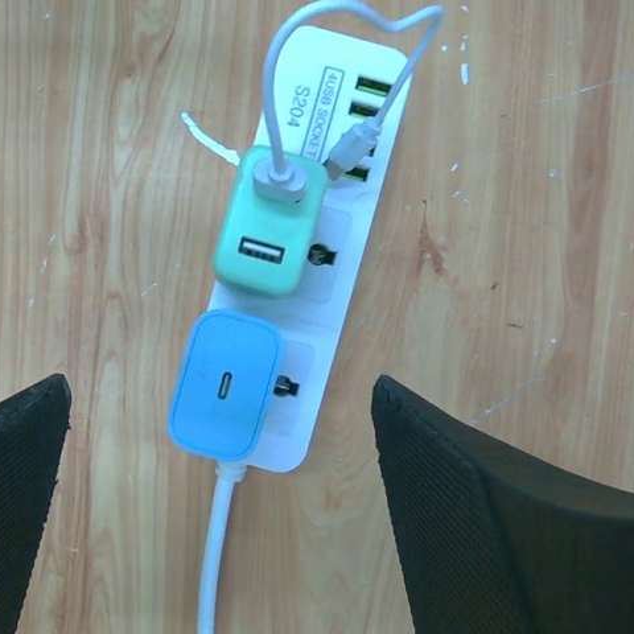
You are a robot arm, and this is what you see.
Taking horizontal pixel position as a number rising toward the right, does the blue plug at pixel column 225, row 385 score lower than the white power strip at pixel column 326, row 311?
Answer:
yes
Would moving the gripper leftward in the image take it from the blue plug at pixel column 225, row 385 toward the white power strip at pixel column 326, row 311?
Answer:
no
Going from the top of the image toward the bottom, which do you get to later: the blue plug at pixel column 225, row 385 or the green plug at pixel column 270, row 241?
Answer:
the blue plug
